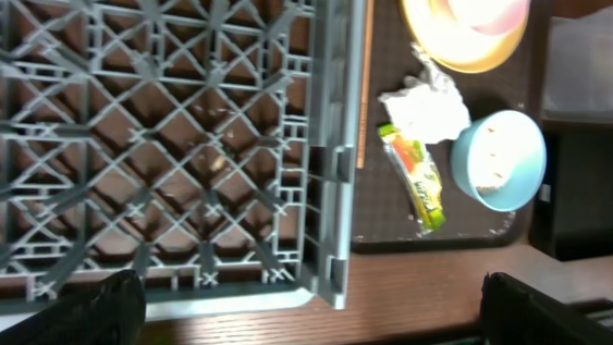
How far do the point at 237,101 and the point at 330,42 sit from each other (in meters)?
0.104

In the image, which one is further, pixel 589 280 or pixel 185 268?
pixel 589 280

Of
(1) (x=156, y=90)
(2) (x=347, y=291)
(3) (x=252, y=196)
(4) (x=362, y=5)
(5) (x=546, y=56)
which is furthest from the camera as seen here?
(5) (x=546, y=56)

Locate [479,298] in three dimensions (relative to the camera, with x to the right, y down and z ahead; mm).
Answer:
(237, 173, 481)

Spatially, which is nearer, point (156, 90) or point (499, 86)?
point (156, 90)

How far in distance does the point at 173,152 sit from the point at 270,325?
213 millimetres

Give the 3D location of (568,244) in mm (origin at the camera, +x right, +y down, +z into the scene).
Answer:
(396, 109, 525)

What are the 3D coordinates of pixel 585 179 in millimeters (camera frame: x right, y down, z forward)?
(422, 10, 524)

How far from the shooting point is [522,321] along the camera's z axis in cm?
7.6

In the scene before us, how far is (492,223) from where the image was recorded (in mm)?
473

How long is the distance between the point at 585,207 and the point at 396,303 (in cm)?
34.5

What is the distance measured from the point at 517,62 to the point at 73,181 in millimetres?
528

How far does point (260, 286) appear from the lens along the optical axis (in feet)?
1.198

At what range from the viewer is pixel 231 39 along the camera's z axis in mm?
334

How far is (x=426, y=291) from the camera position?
451 millimetres

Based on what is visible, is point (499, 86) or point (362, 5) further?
point (499, 86)

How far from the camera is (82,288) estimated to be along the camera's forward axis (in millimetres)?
325

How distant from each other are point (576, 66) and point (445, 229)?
0.259 m

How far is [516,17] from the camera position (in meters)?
0.386

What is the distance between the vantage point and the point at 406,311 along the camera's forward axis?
0.446m

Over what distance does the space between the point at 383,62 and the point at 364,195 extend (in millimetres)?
152

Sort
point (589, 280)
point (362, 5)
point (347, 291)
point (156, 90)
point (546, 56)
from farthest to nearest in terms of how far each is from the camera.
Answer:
point (589, 280), point (546, 56), point (347, 291), point (156, 90), point (362, 5)

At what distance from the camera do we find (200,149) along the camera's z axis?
342 mm
